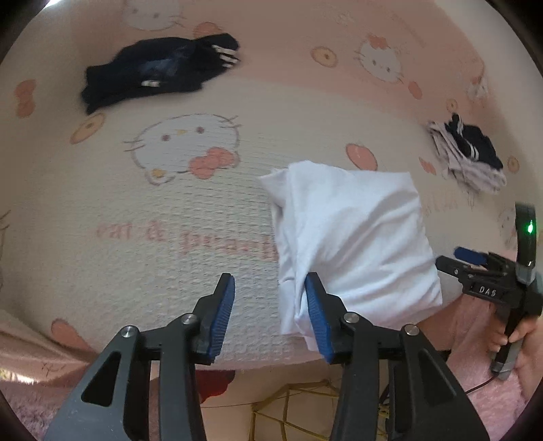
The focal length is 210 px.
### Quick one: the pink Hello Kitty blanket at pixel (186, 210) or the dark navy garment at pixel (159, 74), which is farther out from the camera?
dark navy garment

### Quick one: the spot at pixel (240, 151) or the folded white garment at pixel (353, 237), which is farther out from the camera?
spot at pixel (240, 151)

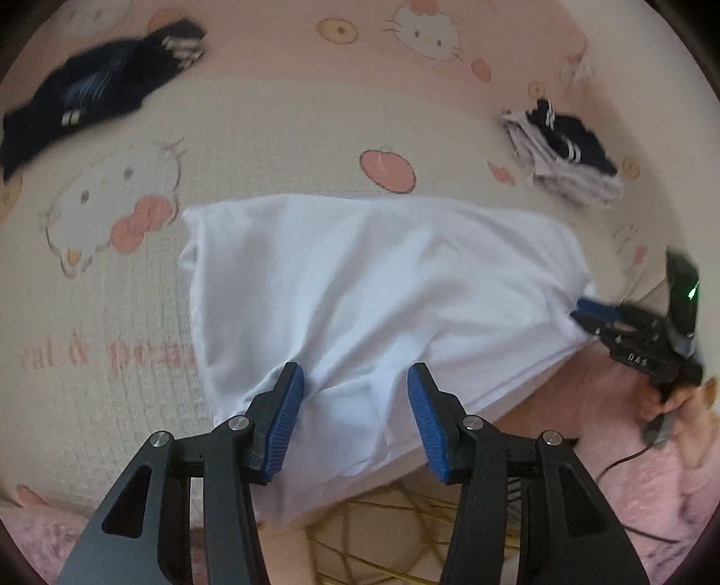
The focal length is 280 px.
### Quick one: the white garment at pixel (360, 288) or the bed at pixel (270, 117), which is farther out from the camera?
bed

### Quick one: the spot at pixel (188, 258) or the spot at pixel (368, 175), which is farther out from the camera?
spot at pixel (368, 175)

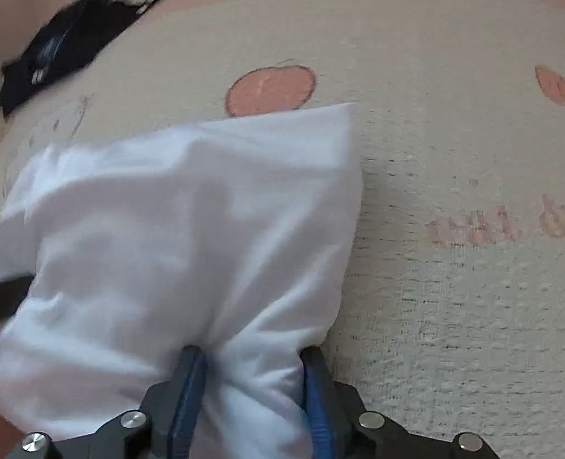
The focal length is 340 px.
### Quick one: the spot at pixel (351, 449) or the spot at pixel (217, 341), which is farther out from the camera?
spot at pixel (217, 341)

